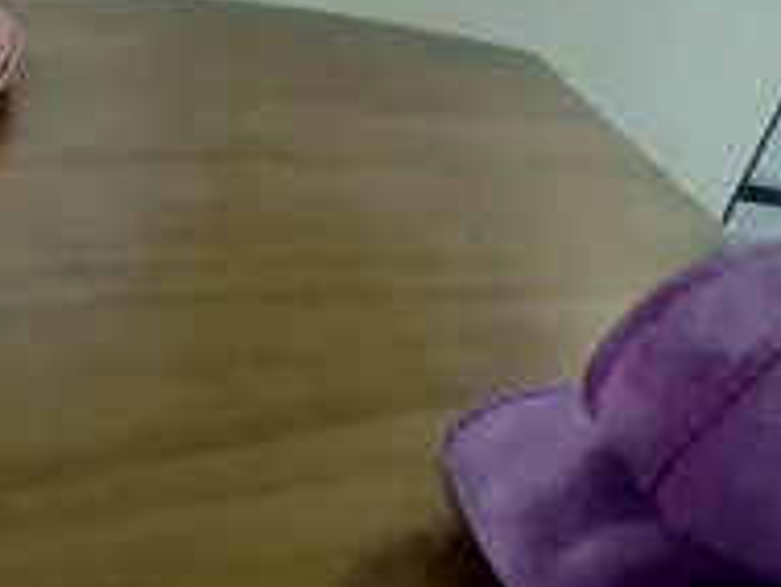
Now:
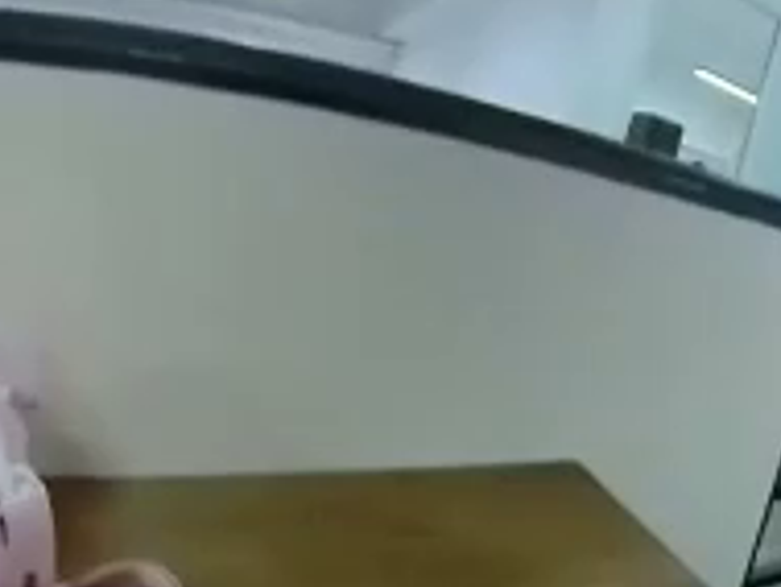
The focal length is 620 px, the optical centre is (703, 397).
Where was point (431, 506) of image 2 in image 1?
[357, 47]
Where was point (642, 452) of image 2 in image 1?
[615, 72]
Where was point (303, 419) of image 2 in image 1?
out of view
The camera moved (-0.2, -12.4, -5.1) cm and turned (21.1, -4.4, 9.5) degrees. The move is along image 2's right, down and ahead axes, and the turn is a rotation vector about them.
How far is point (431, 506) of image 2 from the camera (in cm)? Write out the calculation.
Same point in image 1: (357, 47)
Lens distortion: too large to triangulate
Estimated depth ≈ 42.5 cm
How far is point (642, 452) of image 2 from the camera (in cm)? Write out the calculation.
Same point in image 1: (615, 72)
Lens distortion: too large to triangulate
Estimated depth ≈ 61.3 cm
